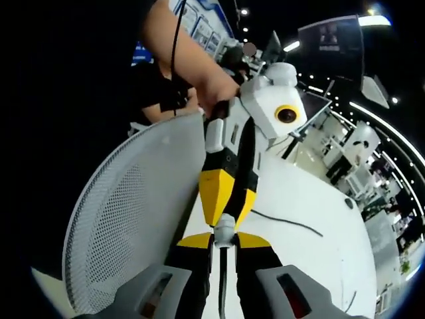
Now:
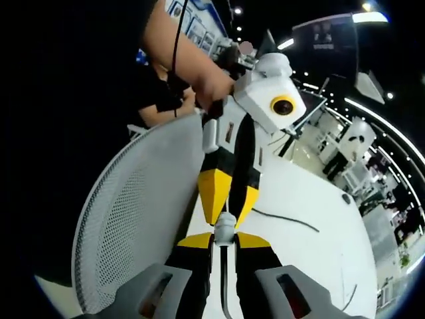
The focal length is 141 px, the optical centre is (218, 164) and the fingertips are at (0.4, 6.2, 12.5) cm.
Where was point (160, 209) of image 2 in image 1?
[158, 208]
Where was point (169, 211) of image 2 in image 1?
[167, 209]
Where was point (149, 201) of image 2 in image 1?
[146, 198]
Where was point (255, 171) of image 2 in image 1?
[254, 174]
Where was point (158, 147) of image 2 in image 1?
[157, 145]
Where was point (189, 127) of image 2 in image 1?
[189, 126]
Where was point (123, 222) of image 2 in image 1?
[118, 219]
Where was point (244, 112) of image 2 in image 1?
[248, 115]
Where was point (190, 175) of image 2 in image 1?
[190, 173]
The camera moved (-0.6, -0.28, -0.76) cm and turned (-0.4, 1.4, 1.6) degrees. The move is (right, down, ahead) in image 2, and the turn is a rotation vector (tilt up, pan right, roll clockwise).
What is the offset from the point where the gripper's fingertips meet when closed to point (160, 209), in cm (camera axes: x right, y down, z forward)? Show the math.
In image 1: (158, 208)
Lens distortion: small
With the camera's turn undone = (158, 208) rotated by (0.4, -1.4, -1.6) degrees = (155, 209)
Disparity in x = 155 − 160 = -5 px, too small to triangulate
Estimated depth ≈ 24.4 cm
Right of the camera ≈ -11.2 cm
Down from the camera ≈ 8.6 cm
From the fingertips = (right, down, depth) − fingertips = (-11.2, 8.6, 24.4) − (0.4, 6.2, 12.5) = (-11.6, 2.4, 11.9) cm
Between the fingers? no
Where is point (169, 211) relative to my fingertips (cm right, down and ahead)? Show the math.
In image 1: (167, 209)
Lens distortion: small
With the camera's turn undone = (167, 209) rotated by (0.4, -1.4, -1.6) degrees = (164, 210)
Disparity in x = 164 − 169 = -5 px, too small to triangulate
Estimated depth ≈ 26.9 cm
Right of the camera ≈ -10.2 cm
Down from the camera ≈ 9.6 cm
From the fingertips = (right, down, depth) − fingertips = (-10.2, 9.6, 26.9) − (0.4, 6.2, 12.5) = (-10.6, 3.4, 14.4) cm
Between the fingers? no
